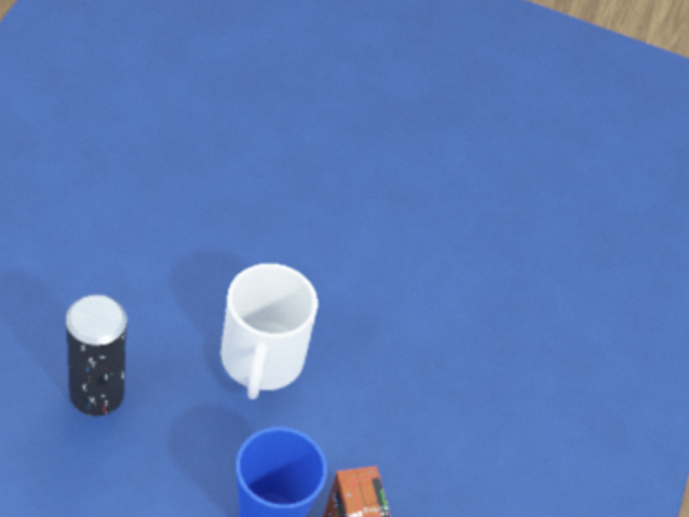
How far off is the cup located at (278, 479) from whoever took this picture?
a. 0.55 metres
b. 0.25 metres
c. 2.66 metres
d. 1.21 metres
d
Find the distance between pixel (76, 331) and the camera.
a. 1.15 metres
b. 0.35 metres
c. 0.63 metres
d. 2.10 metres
a
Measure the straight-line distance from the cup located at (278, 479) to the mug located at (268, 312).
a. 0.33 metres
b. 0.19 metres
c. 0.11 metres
b
